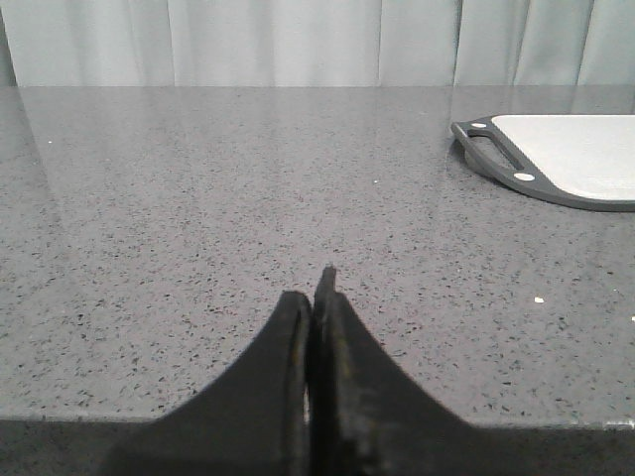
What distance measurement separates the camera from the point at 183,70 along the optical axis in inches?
29.55

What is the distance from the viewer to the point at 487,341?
0.742ft

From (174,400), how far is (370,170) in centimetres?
27.8

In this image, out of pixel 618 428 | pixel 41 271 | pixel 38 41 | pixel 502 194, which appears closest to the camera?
pixel 618 428

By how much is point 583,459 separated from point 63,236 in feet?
1.02

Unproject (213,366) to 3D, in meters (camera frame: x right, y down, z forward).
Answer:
(-0.046, 0.066, 0.213)

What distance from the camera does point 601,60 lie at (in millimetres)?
734

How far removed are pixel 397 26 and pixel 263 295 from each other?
57.6 cm

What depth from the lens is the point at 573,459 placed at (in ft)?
0.61

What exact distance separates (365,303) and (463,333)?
50mm

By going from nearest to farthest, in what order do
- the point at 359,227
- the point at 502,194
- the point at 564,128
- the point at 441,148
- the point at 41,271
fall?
the point at 41,271 < the point at 359,227 < the point at 502,194 < the point at 441,148 < the point at 564,128

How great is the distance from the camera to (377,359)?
0.289ft

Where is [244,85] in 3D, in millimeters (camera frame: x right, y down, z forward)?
(-115, -203, 762)

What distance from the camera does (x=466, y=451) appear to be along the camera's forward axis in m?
0.06

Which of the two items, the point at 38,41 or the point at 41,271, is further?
the point at 38,41

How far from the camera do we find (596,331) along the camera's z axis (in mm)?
232

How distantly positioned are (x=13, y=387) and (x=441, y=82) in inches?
27.18

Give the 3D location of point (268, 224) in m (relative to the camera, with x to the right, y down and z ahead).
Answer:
(-0.035, 0.006, 0.336)

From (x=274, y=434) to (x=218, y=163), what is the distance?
0.40m

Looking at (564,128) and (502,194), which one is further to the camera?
(564,128)

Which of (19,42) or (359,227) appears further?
(19,42)

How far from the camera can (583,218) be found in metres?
0.34

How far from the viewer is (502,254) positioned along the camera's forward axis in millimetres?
296
